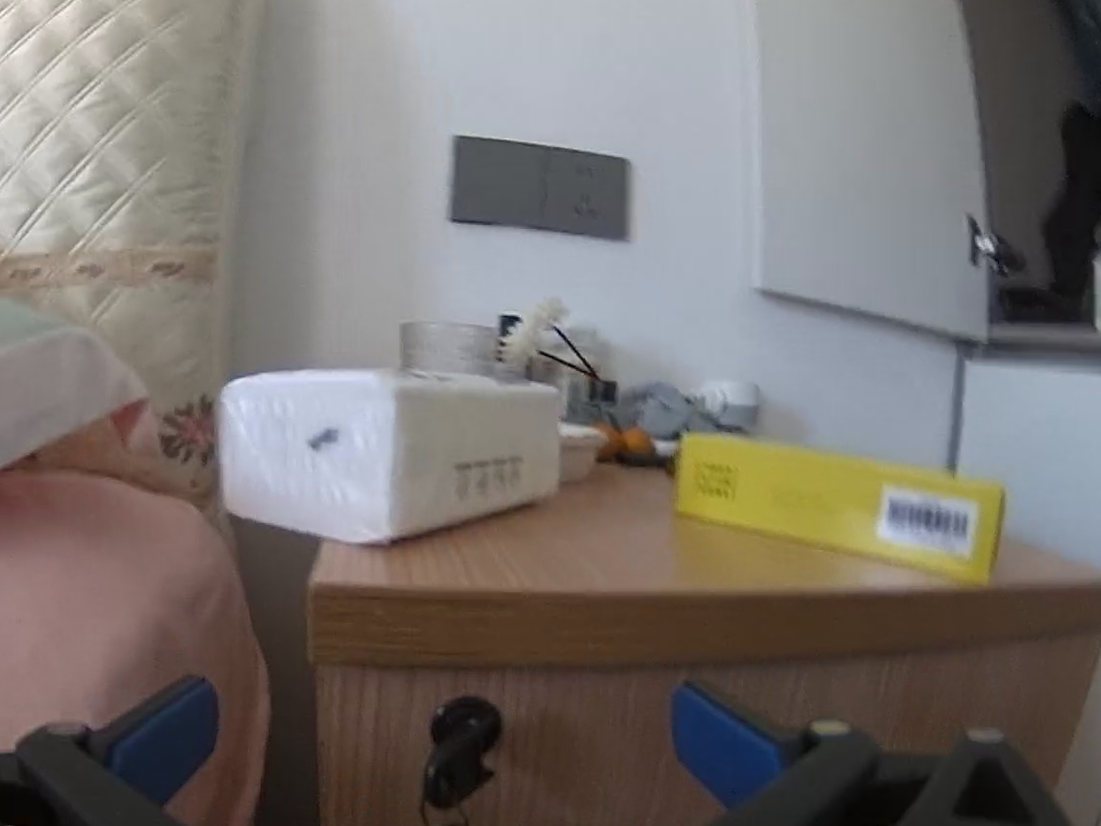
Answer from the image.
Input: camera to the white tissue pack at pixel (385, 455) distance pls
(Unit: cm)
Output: 23.3 cm.
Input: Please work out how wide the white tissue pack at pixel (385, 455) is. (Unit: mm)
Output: 56 mm.
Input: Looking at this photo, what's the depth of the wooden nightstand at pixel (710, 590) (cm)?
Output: 21.4 cm.
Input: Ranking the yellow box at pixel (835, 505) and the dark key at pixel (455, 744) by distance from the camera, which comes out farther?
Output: The yellow box.
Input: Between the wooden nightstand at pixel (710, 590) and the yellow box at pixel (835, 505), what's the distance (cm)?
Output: 11.1 cm.
